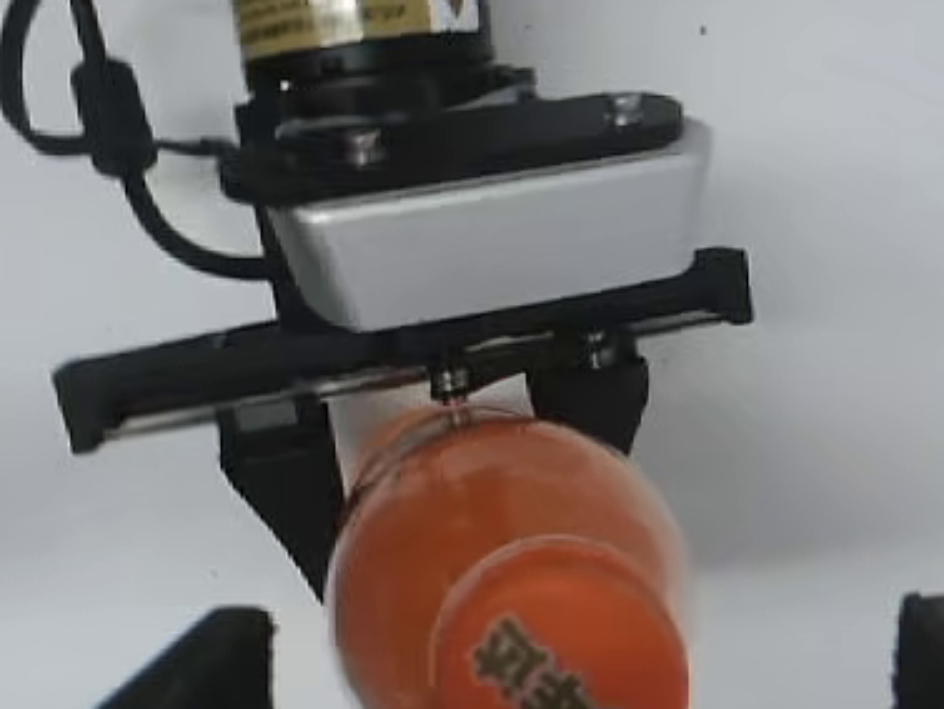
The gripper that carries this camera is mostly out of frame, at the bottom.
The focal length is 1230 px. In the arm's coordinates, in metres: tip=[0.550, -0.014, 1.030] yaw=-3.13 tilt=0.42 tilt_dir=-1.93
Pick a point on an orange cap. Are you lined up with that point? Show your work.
Orange cap: at (557, 682)
Spot straight below the gripper: (557, 649)
Offset right in the image ≈ 0.000 m
Offset up in the image ≈ -0.004 m
Image right, in the arm's axes = (cos(yaw), sin(yaw)) = (cos(-3.13), sin(-3.13)) = (-1.000, -0.012)
Image up, in the arm's axes = (-sin(yaw), cos(yaw)) = (0.012, -1.000)
Move = offset right · image right + offset up · image up = 0.000 · (-1.000, -0.012) + (-0.004) · (0.012, -1.000) = (0.000, 0.004) m
Goal = tip + move = (0.550, -0.014) + (0.000, 0.004) = (0.550, -0.010) m
Length of the move = √(0.000² + 0.004²) = 0.004 m
Lined up (within 0.02 m)? 0.004 < 0.02, so yes
